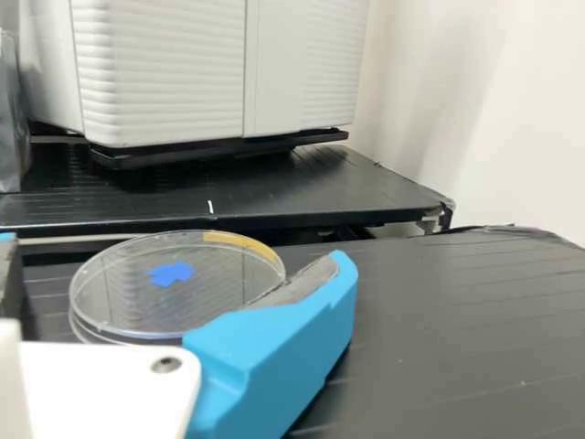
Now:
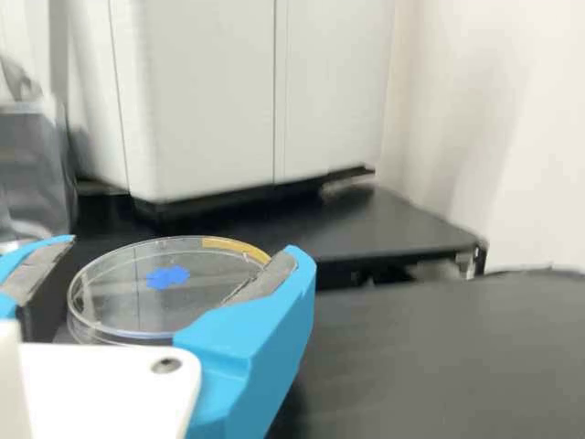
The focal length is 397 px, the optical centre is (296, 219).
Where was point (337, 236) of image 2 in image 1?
[307, 194]
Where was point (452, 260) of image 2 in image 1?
[419, 219]
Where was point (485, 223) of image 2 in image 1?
[453, 188]
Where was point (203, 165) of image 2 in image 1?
[167, 113]
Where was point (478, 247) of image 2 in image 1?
[445, 206]
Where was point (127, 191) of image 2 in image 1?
[83, 137]
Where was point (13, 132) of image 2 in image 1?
out of view
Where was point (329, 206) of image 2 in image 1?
[301, 167]
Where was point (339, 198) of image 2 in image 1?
[311, 160]
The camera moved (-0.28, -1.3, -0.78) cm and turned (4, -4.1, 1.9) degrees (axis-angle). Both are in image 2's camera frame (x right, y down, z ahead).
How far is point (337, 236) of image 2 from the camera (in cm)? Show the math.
Same point in image 1: (307, 194)
Lens distortion: small
Without the rotation = (307, 194) rotated by (-4, 4.1, -1.9) degrees = (335, 221)
Parallax in y = 221 - 236 = -15 px
Pixels from centre = 221 - 219 = 2 px
Depth = (focal length * move down - pixels from centre * move ahead) / parallax = (397 * (-1.3) - 2 * (-0.78)) / (-15) = (-516.1 - (-1.56)) / (-15) = -514.54 / (-15) = 34.3 cm
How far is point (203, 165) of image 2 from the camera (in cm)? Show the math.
Same point in image 1: (167, 113)
Lens distortion: small
Without the rotation = (167, 113) rotated by (-4, 4.1, -1.9) degrees = (197, 148)
Parallax in y = 148 - 165 = -17 px
Pixels from centre = 148 - 219 = -71 px
Depth = (focal length * move down - pixels from centre * move ahead) / parallax = (397 * (-1.3) - (-71) * (-0.78)) / (-17) = (-516.1 - 55.38) / (-17) = -571.48 / (-17) = 33.6 cm
